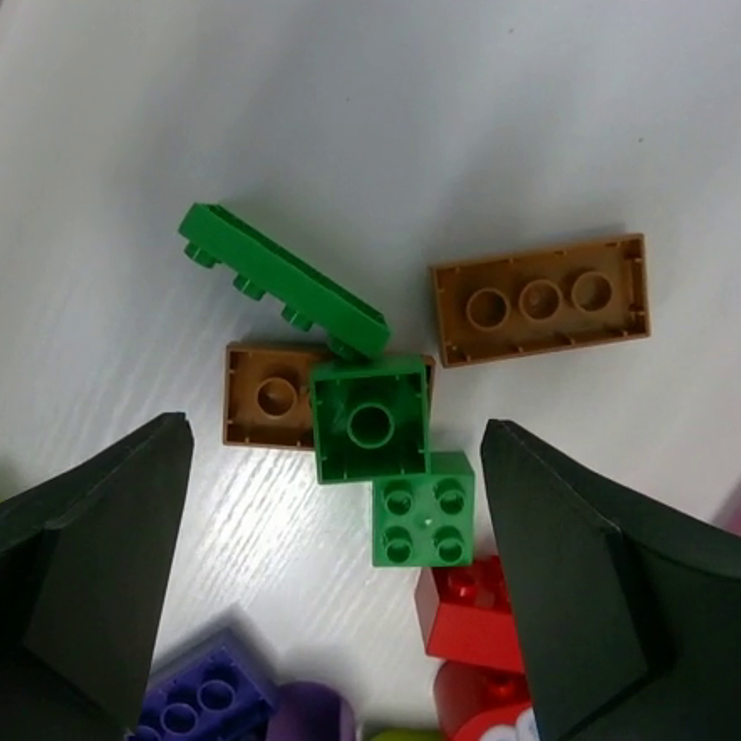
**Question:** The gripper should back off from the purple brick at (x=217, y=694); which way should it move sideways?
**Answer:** right

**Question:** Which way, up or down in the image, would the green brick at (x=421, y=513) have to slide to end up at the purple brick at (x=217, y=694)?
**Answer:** down

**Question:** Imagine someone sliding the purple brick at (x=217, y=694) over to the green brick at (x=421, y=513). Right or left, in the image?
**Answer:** right

